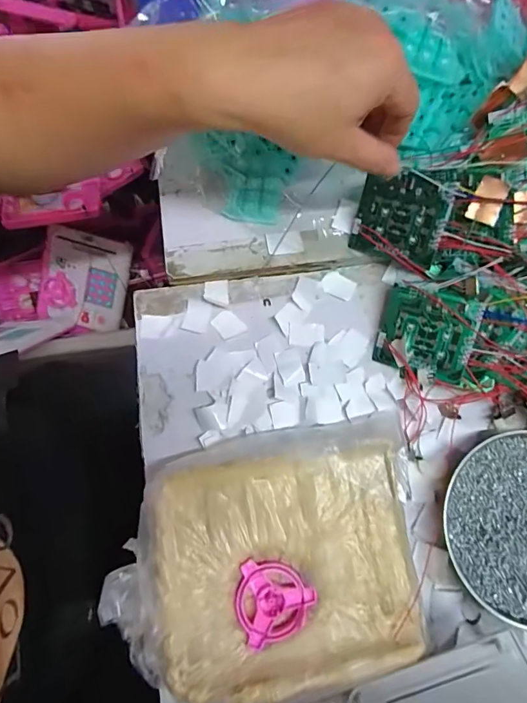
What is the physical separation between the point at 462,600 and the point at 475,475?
3.66 inches

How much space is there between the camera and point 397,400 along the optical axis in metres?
0.342

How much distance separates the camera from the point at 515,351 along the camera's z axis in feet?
1.002

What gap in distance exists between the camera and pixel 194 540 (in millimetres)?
298

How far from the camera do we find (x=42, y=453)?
0.421 metres

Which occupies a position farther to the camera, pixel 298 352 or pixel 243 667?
pixel 298 352

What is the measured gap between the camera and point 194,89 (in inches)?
8.58

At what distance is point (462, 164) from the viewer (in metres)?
0.302

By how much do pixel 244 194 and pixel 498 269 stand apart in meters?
0.217

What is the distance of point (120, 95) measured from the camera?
0.233 meters

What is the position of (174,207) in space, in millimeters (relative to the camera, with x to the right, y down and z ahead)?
(-77, -126, 376)

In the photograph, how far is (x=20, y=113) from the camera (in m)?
0.249

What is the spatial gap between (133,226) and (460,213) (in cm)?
55.0

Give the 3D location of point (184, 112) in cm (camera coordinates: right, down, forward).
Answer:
(-4.2, -12.9, 23.0)

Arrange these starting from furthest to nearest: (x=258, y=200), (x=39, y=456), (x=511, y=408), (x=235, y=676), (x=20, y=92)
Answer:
1. (x=39, y=456)
2. (x=258, y=200)
3. (x=511, y=408)
4. (x=235, y=676)
5. (x=20, y=92)

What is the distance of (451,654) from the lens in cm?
26.2

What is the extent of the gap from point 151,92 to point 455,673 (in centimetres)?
39.2

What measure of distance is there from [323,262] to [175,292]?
5.17 inches

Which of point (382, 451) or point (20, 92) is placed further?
point (382, 451)

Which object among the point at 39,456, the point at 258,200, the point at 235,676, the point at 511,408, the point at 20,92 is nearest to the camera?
the point at 20,92

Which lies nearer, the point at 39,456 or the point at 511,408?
the point at 511,408

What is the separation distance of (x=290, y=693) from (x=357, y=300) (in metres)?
0.289

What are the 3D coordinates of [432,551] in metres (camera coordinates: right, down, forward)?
(0.130, 0.153, 0.310)
